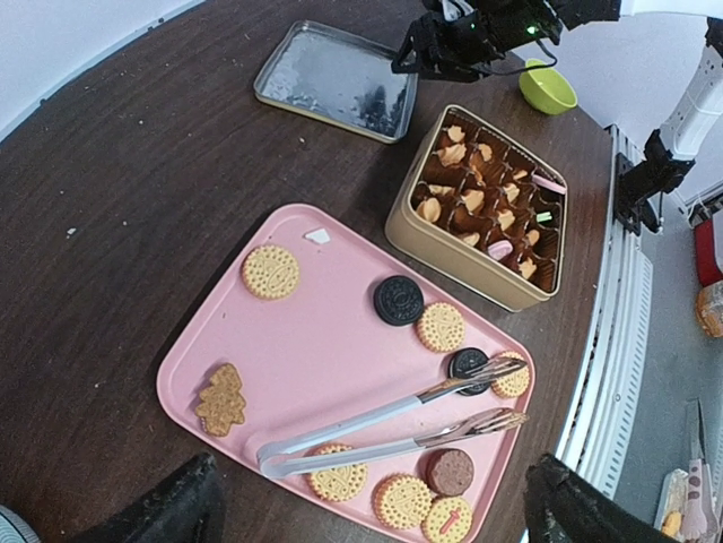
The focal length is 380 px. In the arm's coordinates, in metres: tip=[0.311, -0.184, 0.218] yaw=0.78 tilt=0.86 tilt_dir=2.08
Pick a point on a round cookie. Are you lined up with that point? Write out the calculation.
Round cookie: pixel (269, 270)
Where the gripper would land if lowered vertically: (301, 449)
Offset right in the image ≈ -0.033 m
Offset up in the image ≈ 0.141 m
Image right, in the arm's axes = (cos(yaw), sin(yaw)) = (cos(0.78), sin(0.78)) = (0.711, 0.703)
Image up, in the arm's axes = (-sin(yaw), cos(yaw)) = (-0.703, 0.711)
Move = offset right · image right + offset up · image up = -0.033 · (0.711, 0.703) + 0.141 · (-0.703, 0.711) = (-0.123, 0.077) m
Goal = tip + move = (0.311, -0.184) + (-0.123, 0.077) = (0.188, -0.107) m
Length of the move = √((-0.123)² + 0.077²) = 0.145 m
Lined up (within 0.02 m)? 0.145 ≥ 0.02, so no
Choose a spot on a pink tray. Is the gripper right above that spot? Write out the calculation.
Pink tray: pixel (314, 355)
Where the gripper would land if lowered vertically: (301, 449)
Offset right in the image ≈ 0.012 m
Offset up in the image ≈ 0.076 m
Image right, in the arm's axes = (cos(yaw), sin(yaw)) = (cos(0.78), sin(0.78)) = (0.711, 0.703)
Image up, in the arm's axes = (-sin(yaw), cos(yaw)) = (-0.703, 0.711)
Move = offset right · image right + offset up · image up = 0.012 · (0.711, 0.703) + 0.076 · (-0.703, 0.711) = (-0.045, 0.062) m
Goal = tip + move = (0.311, -0.184) + (-0.045, 0.062) = (0.266, -0.122) m
Length of the move = √((-0.045)² + 0.062²) = 0.077 m
Lined up (within 0.02 m)? 0.077 ≥ 0.02, so no
